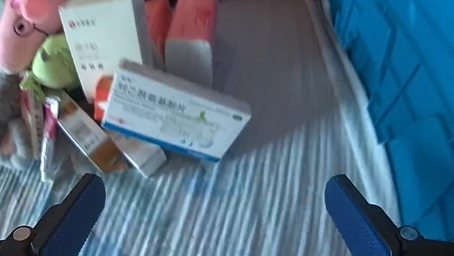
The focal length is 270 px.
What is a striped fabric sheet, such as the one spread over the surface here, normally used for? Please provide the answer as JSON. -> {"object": "striped fabric sheet", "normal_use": "covering a surface such as a bed or table"}
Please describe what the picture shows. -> The picture shows several boxes and some plush toys grouped on a striped fabric surface, with a blue object on the right and two dark gripper fingers at the bottom edge.
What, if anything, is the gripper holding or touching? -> It is holding nothing.
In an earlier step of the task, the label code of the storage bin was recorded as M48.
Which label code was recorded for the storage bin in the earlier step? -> M48
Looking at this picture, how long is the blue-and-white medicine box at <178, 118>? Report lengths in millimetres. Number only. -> 118
